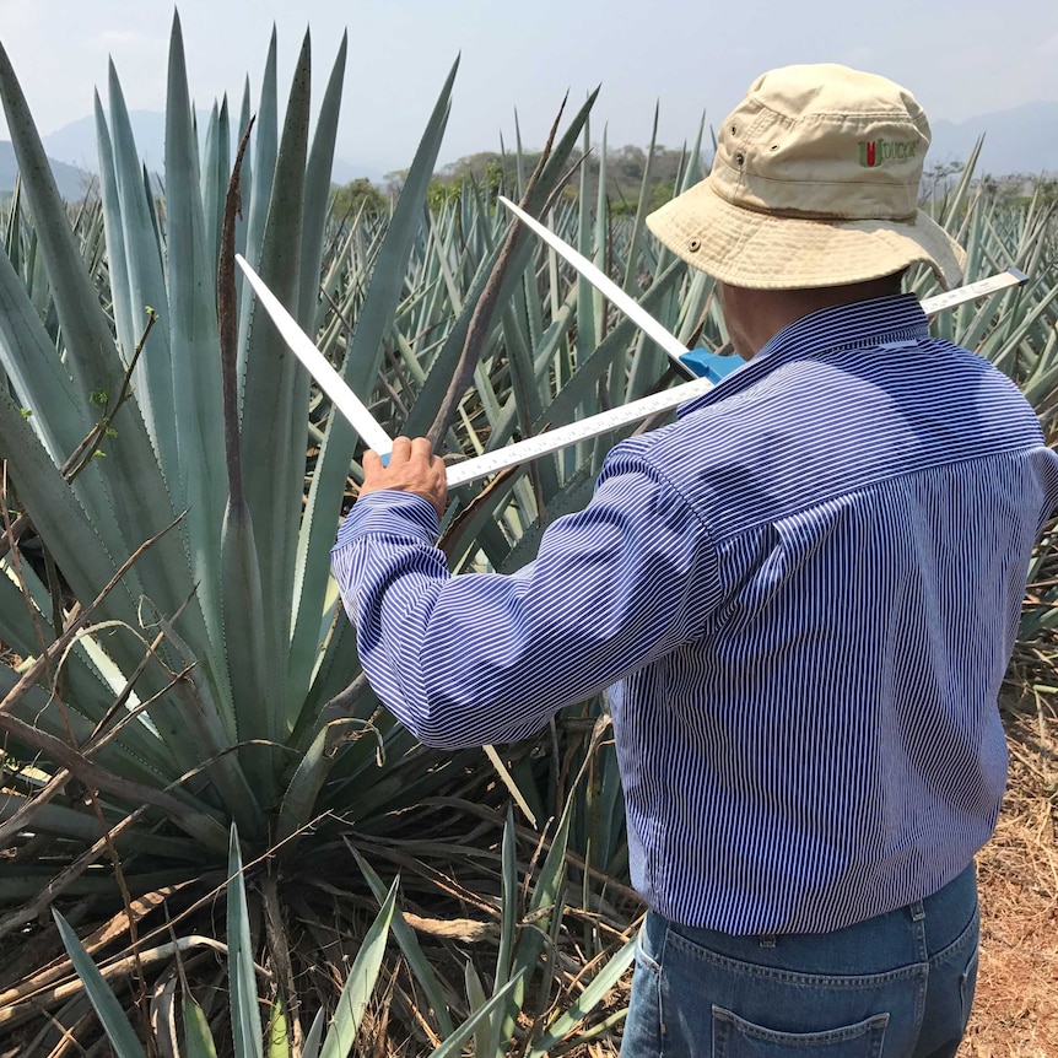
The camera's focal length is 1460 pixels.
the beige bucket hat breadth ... 1 foot
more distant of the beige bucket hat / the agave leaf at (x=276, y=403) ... The agave leaf
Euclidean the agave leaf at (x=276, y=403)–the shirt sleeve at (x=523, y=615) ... 3 feet
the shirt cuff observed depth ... 5 feet
